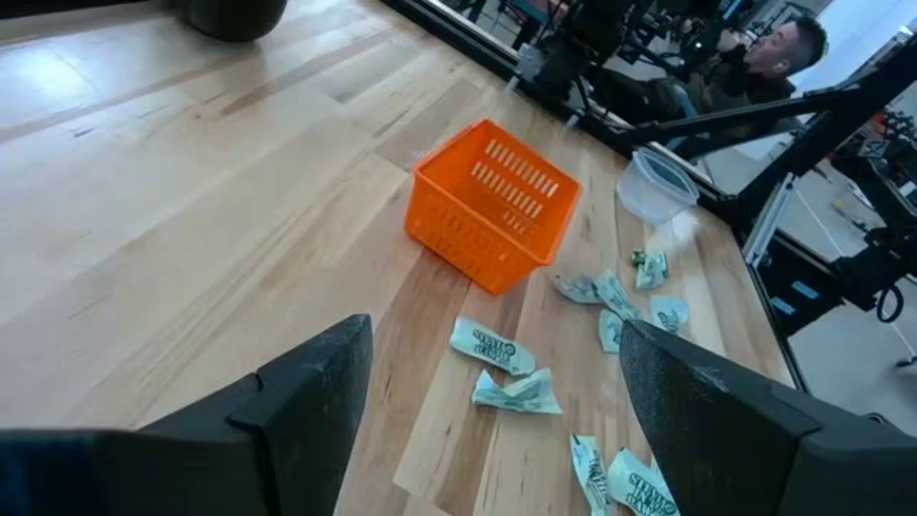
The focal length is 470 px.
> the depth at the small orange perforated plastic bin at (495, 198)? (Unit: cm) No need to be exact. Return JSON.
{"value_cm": 44}
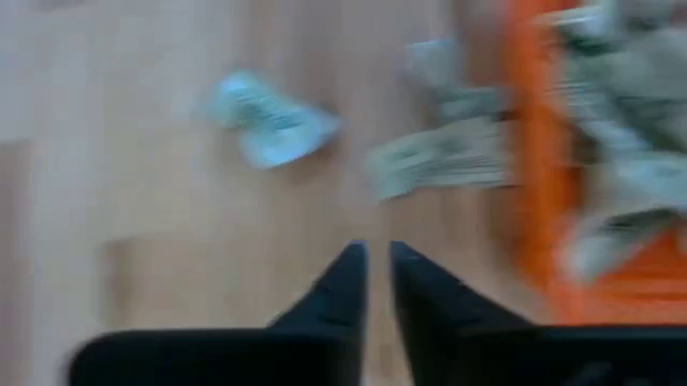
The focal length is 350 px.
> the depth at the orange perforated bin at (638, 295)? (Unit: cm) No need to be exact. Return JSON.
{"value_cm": 13}
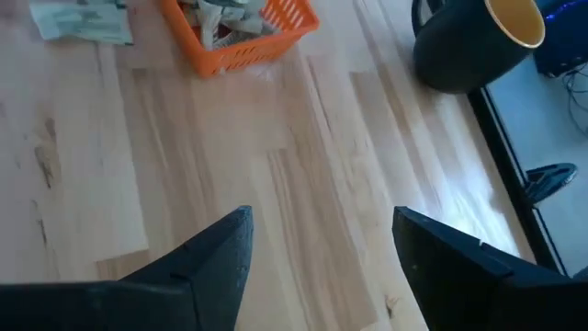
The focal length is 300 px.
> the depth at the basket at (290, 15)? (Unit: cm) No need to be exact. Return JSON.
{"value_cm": 28}
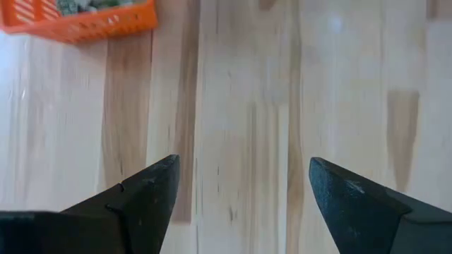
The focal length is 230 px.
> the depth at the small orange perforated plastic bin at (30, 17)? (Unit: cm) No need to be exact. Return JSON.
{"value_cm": 17}
